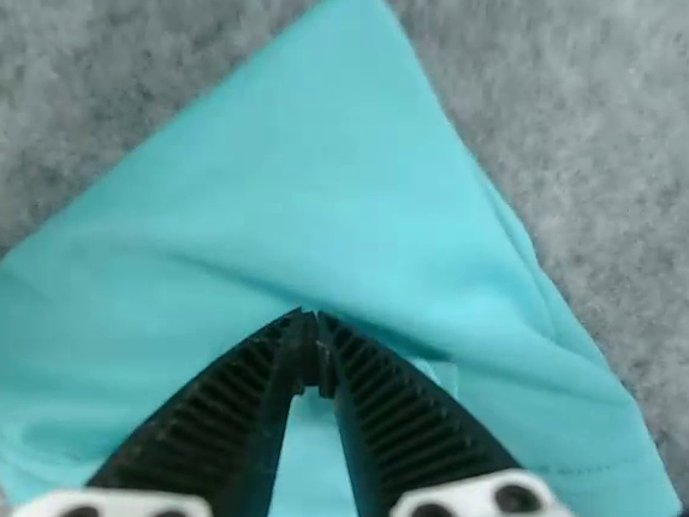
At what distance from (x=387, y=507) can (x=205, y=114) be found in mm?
99

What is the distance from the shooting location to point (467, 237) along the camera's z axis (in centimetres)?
14.3

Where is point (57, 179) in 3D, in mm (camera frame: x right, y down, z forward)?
(-78, -21, 149)

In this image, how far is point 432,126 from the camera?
0.14m

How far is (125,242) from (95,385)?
0.130 feet

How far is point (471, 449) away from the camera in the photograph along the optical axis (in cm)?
8.9

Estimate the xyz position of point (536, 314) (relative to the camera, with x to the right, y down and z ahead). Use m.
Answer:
(0.053, 0.015, 0.150)

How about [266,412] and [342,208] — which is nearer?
[266,412]

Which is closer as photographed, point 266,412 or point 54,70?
point 266,412

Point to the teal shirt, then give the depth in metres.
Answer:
(301, 202), 0.138 metres

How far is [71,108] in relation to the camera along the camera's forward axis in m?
0.14

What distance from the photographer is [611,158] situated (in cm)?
15.4

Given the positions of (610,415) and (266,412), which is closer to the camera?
(266,412)

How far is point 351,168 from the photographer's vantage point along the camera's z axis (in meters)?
0.14

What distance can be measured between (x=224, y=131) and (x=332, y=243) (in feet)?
0.13

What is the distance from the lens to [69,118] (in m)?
0.14

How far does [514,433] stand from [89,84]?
0.15m

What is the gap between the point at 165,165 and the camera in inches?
5.33
